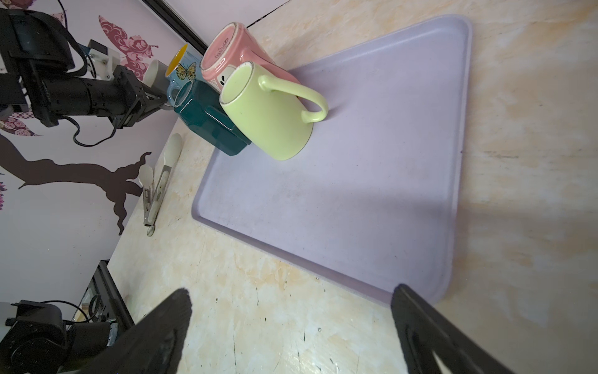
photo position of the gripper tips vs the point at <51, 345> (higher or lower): higher
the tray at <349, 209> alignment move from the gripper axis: right by 58 mm, down by 33 mm
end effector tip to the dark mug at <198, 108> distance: 293 mm
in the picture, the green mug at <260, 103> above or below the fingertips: above
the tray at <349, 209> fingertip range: 135 mm
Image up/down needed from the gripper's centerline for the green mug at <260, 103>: up
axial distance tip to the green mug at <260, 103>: 179 mm
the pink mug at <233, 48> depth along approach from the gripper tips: 239 mm
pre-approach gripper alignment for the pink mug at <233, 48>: left by 75 mm, up by 108 mm
